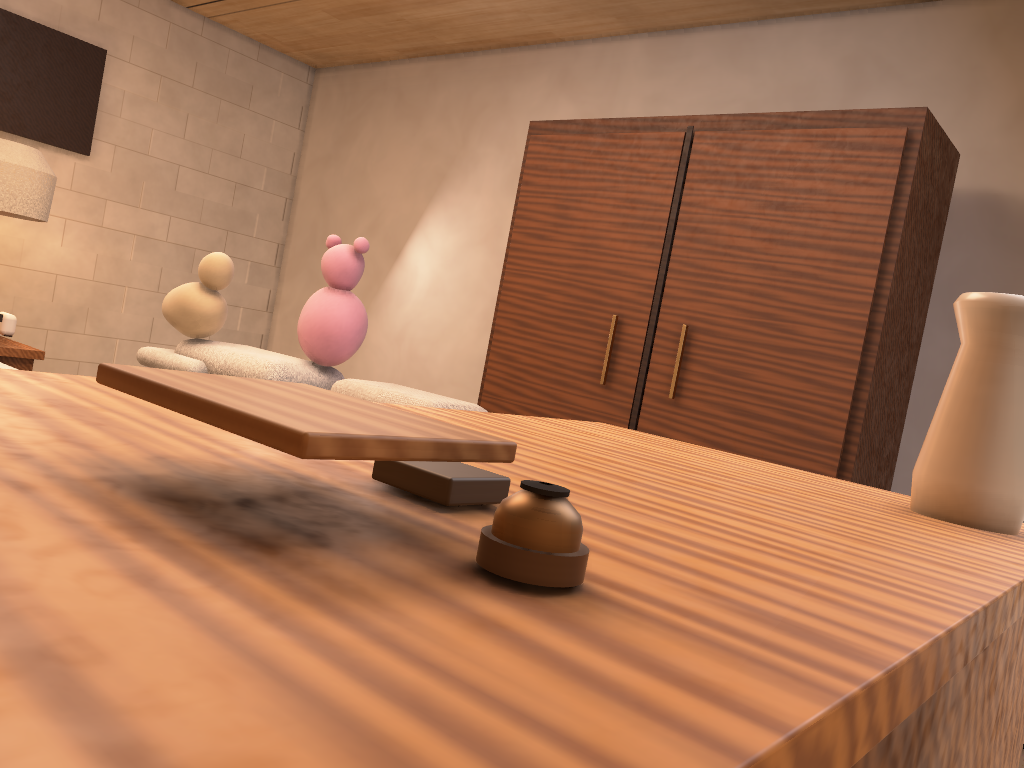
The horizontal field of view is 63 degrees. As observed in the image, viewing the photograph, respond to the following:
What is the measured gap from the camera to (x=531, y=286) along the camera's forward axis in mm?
3494

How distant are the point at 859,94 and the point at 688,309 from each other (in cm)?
129.9

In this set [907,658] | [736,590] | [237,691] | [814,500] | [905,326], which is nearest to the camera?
[237,691]

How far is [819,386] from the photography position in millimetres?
2718

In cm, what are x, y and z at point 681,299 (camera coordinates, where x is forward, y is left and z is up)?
(305.5, -61.8, 30.8)

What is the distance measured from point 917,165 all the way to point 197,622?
2.861m

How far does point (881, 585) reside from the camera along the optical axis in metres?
0.451

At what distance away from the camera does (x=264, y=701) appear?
18.9 centimetres

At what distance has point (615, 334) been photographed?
126.71 inches

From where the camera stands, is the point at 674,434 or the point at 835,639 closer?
the point at 835,639

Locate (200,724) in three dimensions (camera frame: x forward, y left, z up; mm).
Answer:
(173, 65, -71)

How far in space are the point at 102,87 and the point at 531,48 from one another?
2.448m

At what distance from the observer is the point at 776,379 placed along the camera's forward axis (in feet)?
9.215

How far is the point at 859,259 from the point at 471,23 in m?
2.688

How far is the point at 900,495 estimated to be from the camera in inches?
40.51

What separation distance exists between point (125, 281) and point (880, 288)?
425.5 cm

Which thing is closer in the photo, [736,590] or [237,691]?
[237,691]

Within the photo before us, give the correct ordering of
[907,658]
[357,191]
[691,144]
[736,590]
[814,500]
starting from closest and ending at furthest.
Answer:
[907,658], [736,590], [814,500], [691,144], [357,191]

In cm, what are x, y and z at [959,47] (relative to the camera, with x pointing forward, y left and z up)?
(324.3, -173.3, 130.3)

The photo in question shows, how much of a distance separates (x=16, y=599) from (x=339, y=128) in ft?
18.841

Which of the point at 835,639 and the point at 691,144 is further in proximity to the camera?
the point at 691,144

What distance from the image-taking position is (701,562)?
1.390ft

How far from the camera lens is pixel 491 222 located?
184.01 inches
